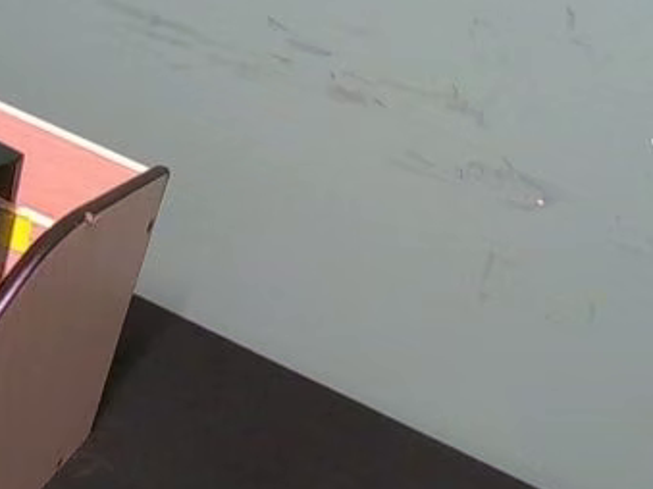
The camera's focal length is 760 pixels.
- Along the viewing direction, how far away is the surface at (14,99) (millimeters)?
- Around 474 millimeters.
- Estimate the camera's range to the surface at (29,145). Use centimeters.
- Around 30 centimeters.
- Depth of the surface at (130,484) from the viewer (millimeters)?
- Around 325 millimeters.
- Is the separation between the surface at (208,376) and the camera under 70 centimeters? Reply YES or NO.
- YES.
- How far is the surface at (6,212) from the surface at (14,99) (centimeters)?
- Around 27 centimeters.
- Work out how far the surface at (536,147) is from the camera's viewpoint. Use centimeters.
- Around 41 centimeters.
